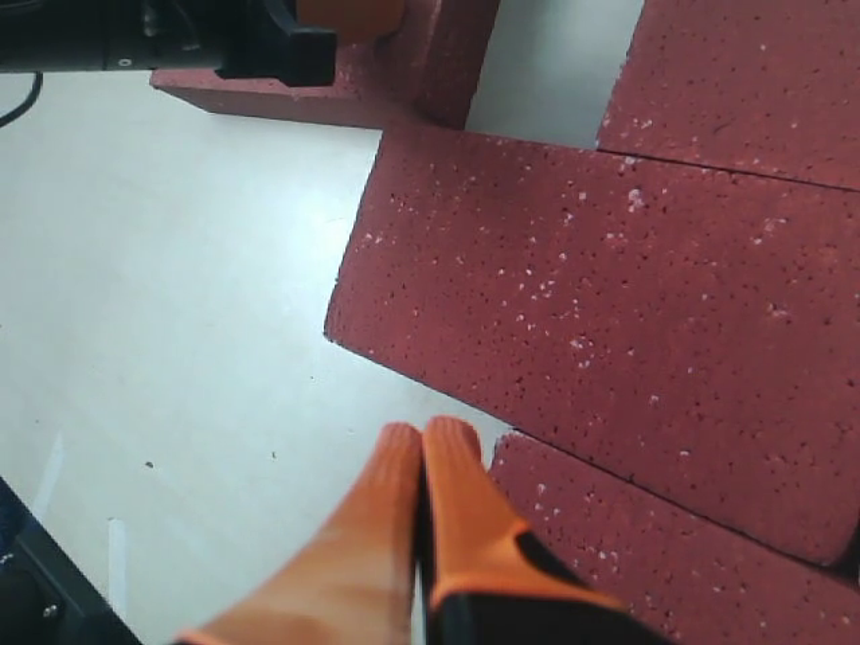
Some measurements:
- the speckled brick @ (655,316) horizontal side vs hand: Right
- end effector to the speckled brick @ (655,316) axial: 5.0 inches
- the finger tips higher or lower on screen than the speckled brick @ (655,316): Lower
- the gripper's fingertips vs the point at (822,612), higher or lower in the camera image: Higher
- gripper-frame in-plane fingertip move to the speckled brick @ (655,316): 3.4 inches to the right, then 0.9 inches down
